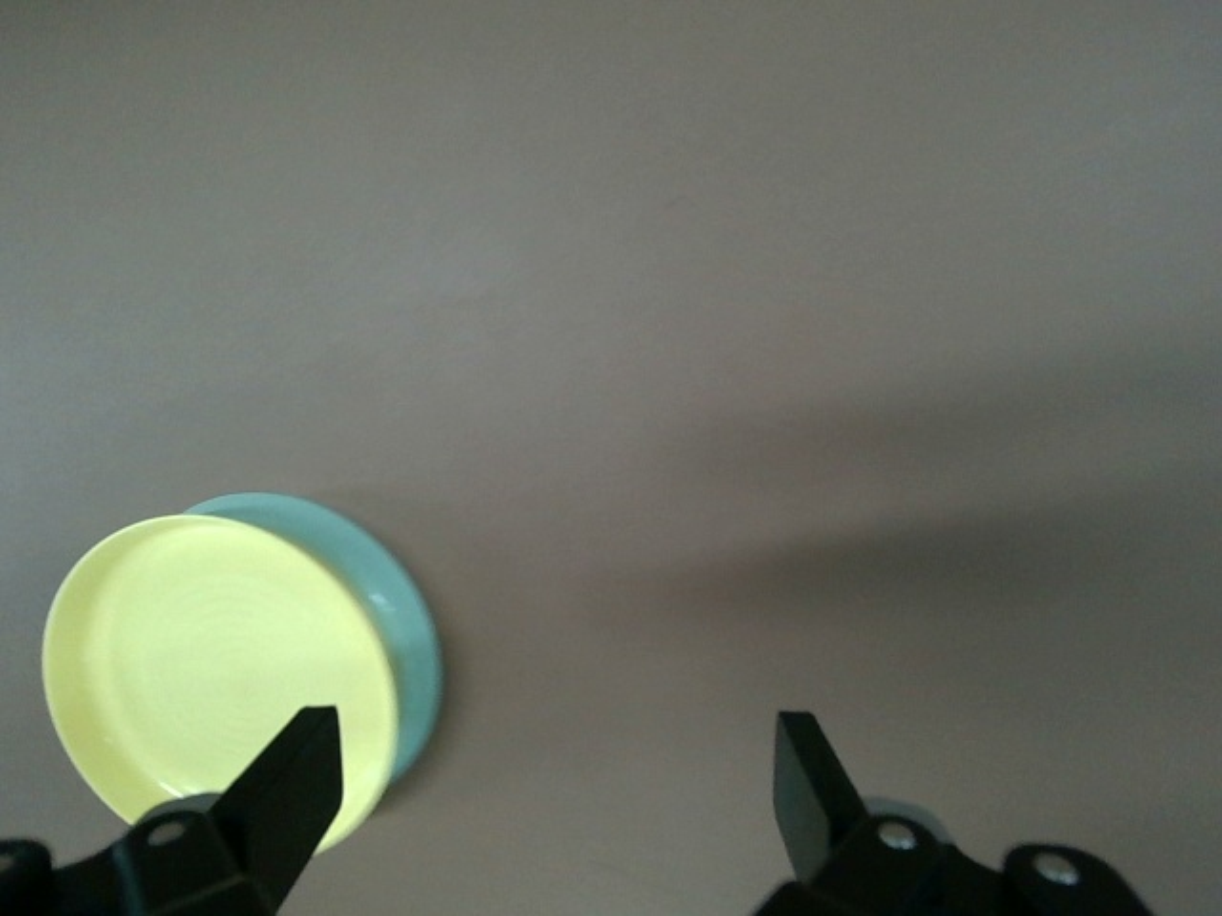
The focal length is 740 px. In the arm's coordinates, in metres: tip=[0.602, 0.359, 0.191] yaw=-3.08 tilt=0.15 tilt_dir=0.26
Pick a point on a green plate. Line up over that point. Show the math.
Green plate: at (407, 623)
Where the gripper would land: (648, 527)
Gap right in the image ≈ -0.119 m
Gap up in the image ≈ -0.049 m
Image right, in the arm's axes = (cos(yaw), sin(yaw)) = (cos(-3.08), sin(-3.08)) = (-0.998, -0.062)
Image up, in the arm's axes = (-sin(yaw), cos(yaw)) = (0.062, -0.998)
Move = gap right · image right + gap up · image up = -0.119 · (-0.998, -0.062) + (-0.049) · (0.062, -0.998) = (0.116, 0.056) m
Goal = tip + move = (0.602, 0.359) + (0.116, 0.056) = (0.718, 0.415) m
Distance to move = √(0.116² + 0.056²) = 0.129 m
Already lined up (within 0.02 m)? 0.129 ≥ 0.02, so no
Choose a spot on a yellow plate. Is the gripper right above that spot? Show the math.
Yellow plate: at (203, 670)
Where the gripper would land: (648, 527)
Gap right in the image ≈ -0.218 m
Gap up in the image ≈ -0.070 m
Image right, in the arm's axes = (cos(yaw), sin(yaw)) = (cos(-3.08), sin(-3.08)) = (-0.998, -0.062)
Image up, in the arm's axes = (-sin(yaw), cos(yaw)) = (0.062, -0.998)
Move = gap right · image right + gap up · image up = -0.218 · (-0.998, -0.062) + (-0.070) · (0.062, -0.998) = (0.213, 0.083) m
Goal = tip + move = (0.602, 0.359) + (0.213, 0.083) = (0.815, 0.442) m
Distance to move = √(0.213² + 0.083²) = 0.229 m
Lined up (within 0.02 m)? 0.229 ≥ 0.02, so no
